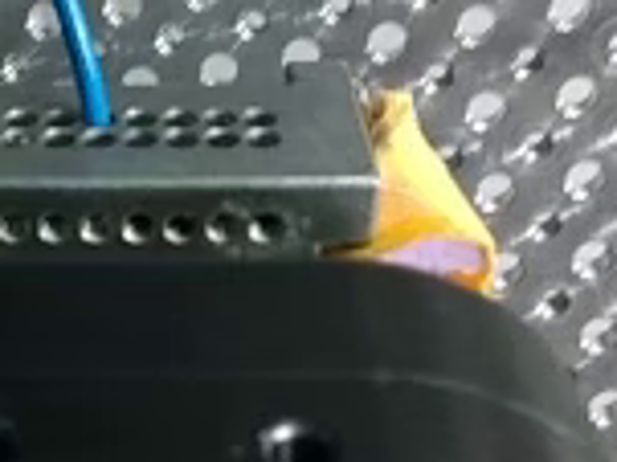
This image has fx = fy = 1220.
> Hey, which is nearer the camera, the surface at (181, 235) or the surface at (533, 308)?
the surface at (181, 235)
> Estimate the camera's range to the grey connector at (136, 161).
around 11.3 cm
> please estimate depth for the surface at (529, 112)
around 29.9 cm
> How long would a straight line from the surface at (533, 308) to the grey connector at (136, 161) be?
around 21.7 cm
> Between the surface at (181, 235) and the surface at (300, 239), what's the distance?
around 1.1 cm
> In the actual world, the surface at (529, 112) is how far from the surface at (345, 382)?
around 22.8 cm
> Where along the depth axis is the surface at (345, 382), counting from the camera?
around 8.0 cm
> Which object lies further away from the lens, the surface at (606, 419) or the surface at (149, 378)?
the surface at (606, 419)
